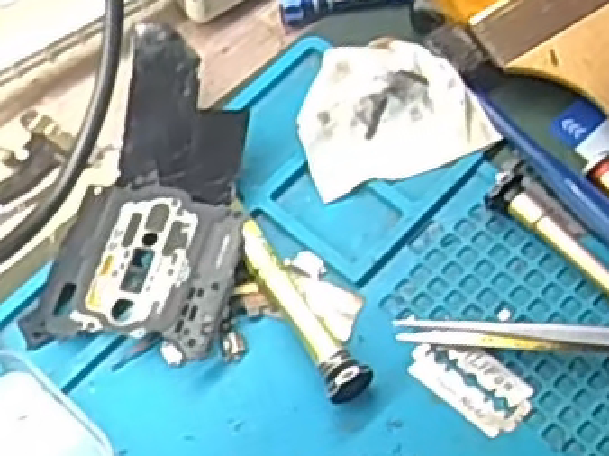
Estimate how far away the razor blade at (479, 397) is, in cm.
35.1
